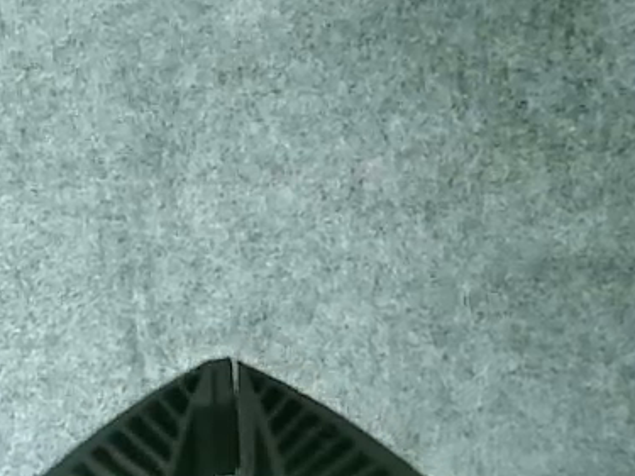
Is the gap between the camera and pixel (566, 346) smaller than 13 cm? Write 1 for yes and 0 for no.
0
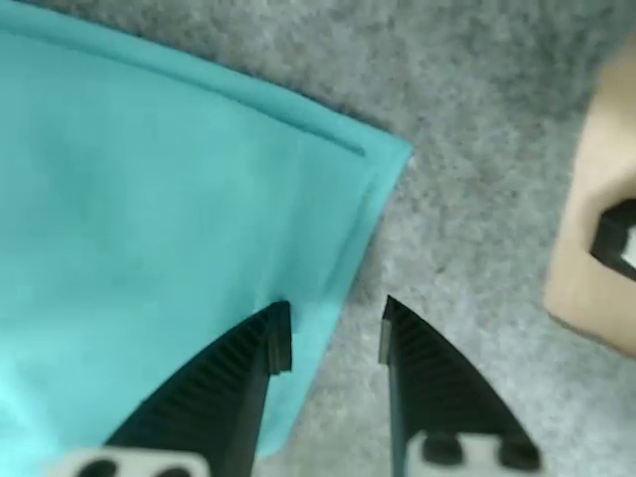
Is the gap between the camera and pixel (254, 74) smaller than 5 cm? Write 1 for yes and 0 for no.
0
